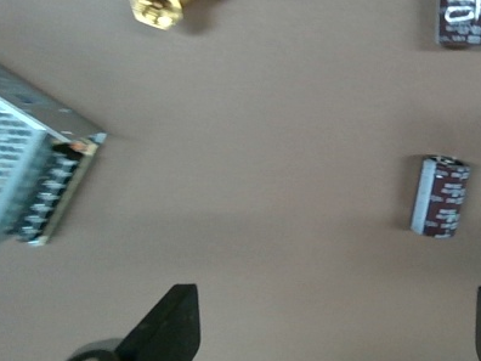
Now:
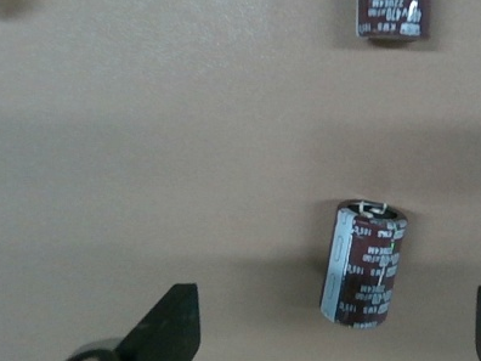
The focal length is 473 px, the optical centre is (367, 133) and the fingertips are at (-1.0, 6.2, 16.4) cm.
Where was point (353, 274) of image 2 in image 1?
[435, 201]
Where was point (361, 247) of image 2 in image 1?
[440, 183]
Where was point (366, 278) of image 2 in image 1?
[443, 205]
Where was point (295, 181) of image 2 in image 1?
[391, 143]
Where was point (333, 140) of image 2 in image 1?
[417, 114]
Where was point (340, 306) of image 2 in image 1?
[426, 223]
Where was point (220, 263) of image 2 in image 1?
[335, 206]
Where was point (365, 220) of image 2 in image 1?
[442, 166]
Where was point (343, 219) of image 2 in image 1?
[427, 165]
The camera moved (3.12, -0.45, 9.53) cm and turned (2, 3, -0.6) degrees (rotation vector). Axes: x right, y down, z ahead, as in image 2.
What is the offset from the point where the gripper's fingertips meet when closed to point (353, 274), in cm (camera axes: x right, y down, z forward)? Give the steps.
Match in image 1: (435, 201)
Lens distortion: small
Corrected for the turn = (435, 201) rotated by (-2, -3, 0.6) degrees = (409, 218)
Disparity in x = 409 - 353 = 56 px
Pixels from centre = 409 - 367 = 42 px
Depth = (focal length × move right - pixels from centre × move ahead) / disparity = (473 × 3.12 - 42 × 9.53) / 56 = (1475.76 - 400.26) / 56 = 1075.5 / 56 = 19.2 cm
Right of the camera = (x - centre x) × depth / focal length = (353 - 367) × 19.2 / 473 = -0.6 cm
Down from the camera = (y - centre y) × depth / focal length = (274 - 133) × 19.2 / 473 = 5.7 cm
From the fingertips = (right, down, depth) - fingertips = (-0.6, 5.7, 19.2) - (-1.0, 6.2, 16.4) = (0.4, -0.5, 2.8) cm
Between the fingers? no
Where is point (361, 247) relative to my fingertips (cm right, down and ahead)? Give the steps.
Match in image 1: (440, 183)
Lens distortion: small
Corrected for the turn = (440, 183) rotated by (-2, -3, 0.6) degrees = (414, 200)
Disparity in x = 414 - 361 = 53 px
Pixels from centre = 414 - 367 = 47 px
Depth = (focal length × move right - pixels from centre × move ahead) / disparity = (473 × 3.12 - 47 × 9.53) / 53 = (1475.76 - 447.91) / 53 = 1027.85 / 53 = 19.4 cm
Right of the camera = (x - centre x) × depth / focal length = (361 - 367) × 19.4 / 473 = -0.2 cm
Down from the camera = (y - centre y) × depth / focal length = (247 - 133) × 19.4 / 473 = 4.7 cm
From the fingertips = (right, down, depth) - fingertips = (-0.2, 4.7, 19.4) - (-1.0, 6.2, 16.4) = (0.8, -1.5, 3.0) cm
Between the fingers? no
